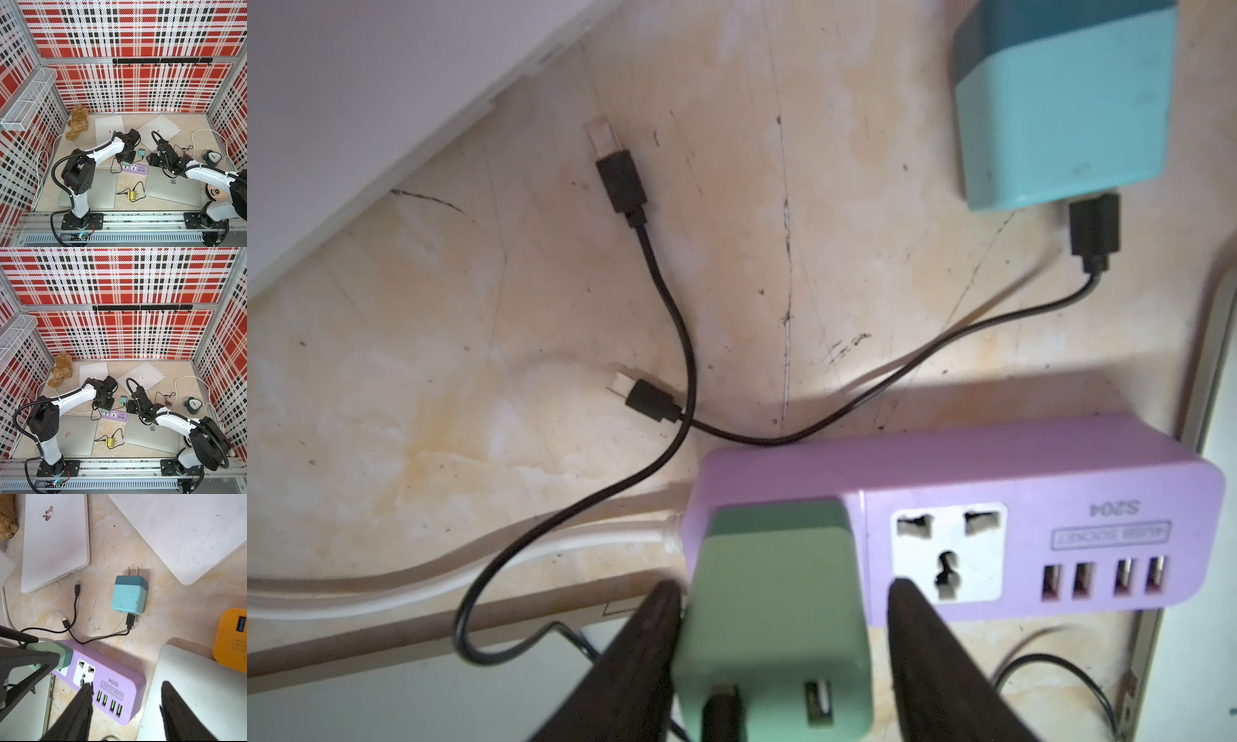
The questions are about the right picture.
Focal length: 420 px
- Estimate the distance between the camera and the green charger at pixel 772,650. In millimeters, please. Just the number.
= 81
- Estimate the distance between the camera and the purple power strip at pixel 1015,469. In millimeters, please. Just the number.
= 122
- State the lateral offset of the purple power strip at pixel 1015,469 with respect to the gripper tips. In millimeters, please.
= right by 69
